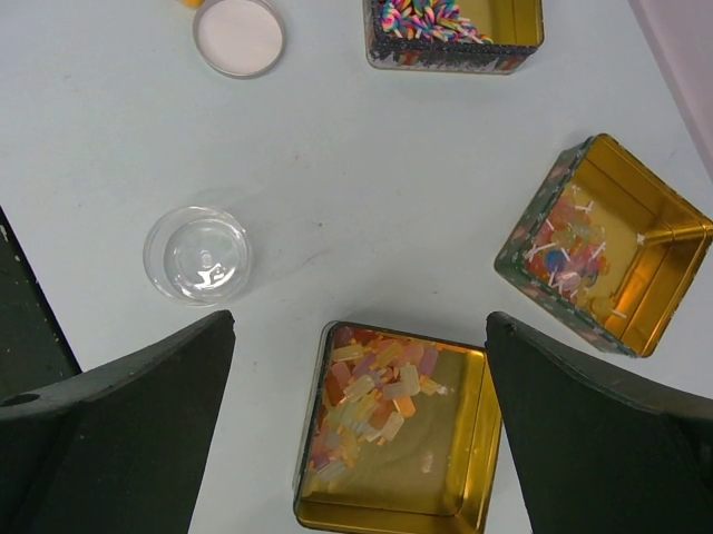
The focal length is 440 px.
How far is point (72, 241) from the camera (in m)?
0.385
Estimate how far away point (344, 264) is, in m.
0.429
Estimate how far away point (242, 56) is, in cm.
42.2
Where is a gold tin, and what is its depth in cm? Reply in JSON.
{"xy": [425, 483], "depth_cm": 42.5}
